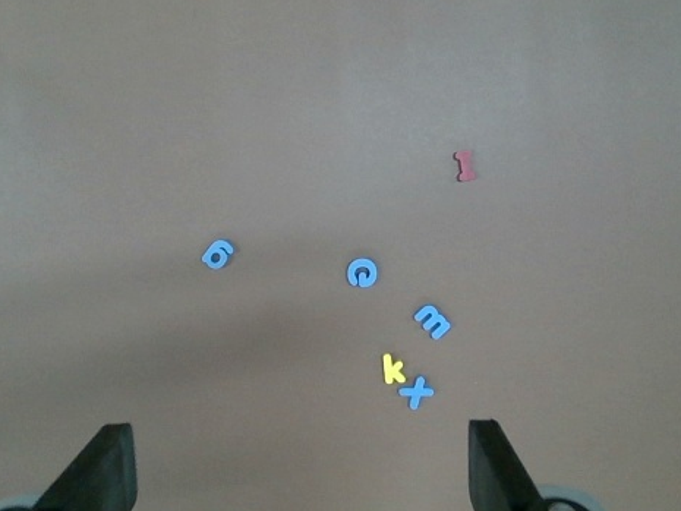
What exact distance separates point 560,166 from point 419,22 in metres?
0.212

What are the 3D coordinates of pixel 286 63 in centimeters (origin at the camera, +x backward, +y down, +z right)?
(-58.5, -20.2, -5.7)

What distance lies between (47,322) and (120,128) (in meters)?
0.232

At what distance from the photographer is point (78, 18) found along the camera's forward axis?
1.899ft

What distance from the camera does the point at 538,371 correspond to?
2.072 feet

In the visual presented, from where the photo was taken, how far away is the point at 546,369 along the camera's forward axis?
0.631m

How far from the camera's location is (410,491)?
0.655 metres

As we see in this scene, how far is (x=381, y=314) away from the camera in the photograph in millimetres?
627

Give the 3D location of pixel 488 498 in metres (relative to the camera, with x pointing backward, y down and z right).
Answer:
(-0.133, 0.056, 0.034)

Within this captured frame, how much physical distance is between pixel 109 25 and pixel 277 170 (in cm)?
23.3

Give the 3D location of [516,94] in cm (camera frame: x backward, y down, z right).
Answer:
(-58.6, -16.9, 18.5)

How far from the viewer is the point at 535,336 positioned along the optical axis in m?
0.626

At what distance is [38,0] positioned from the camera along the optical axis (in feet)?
1.888

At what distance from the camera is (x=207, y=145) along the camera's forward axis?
1.970 ft

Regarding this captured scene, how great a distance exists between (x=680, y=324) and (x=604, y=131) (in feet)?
0.750

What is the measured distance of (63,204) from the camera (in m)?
0.611

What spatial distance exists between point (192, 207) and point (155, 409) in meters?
0.232

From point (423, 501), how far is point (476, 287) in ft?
0.829
